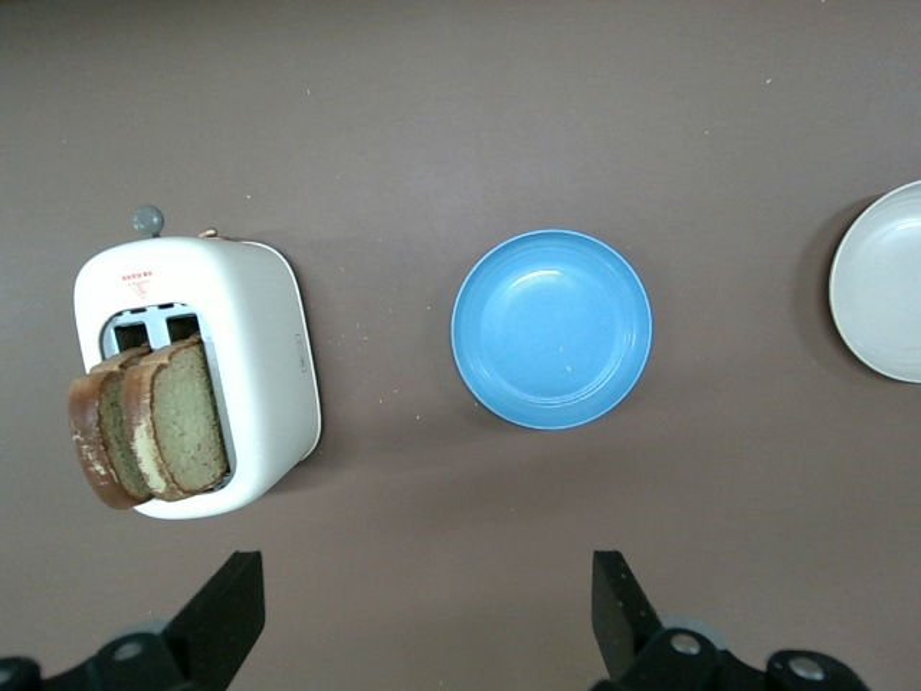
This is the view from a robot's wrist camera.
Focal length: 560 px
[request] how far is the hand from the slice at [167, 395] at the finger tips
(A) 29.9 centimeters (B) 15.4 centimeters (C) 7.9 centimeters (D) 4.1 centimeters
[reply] A
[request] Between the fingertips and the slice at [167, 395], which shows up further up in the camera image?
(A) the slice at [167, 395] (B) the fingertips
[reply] A
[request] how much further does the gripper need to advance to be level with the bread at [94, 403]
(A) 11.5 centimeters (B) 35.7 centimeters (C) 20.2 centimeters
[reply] C
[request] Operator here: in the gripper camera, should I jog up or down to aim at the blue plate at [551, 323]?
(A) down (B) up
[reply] B
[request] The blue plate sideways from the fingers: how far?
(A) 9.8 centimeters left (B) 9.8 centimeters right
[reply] B
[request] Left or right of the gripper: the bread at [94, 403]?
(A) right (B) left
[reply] B
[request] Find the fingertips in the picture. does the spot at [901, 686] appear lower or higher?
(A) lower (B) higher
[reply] A
